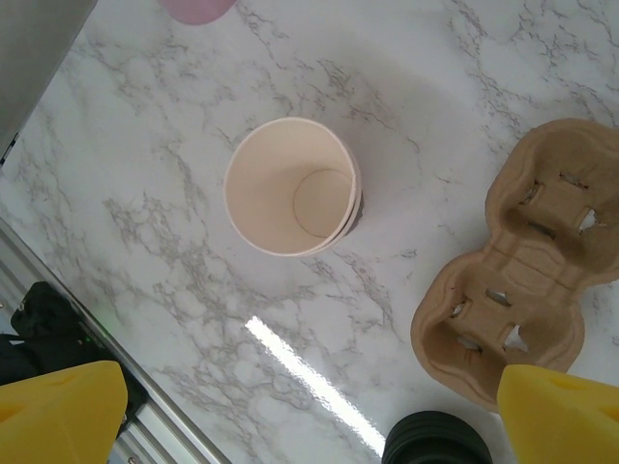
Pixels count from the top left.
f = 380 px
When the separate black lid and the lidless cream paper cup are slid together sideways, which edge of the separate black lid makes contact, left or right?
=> Left
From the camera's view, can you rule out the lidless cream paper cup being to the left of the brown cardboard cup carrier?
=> No
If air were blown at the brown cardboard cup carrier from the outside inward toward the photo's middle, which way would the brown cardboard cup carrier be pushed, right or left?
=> Left
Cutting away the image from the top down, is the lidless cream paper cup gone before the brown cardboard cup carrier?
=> Yes
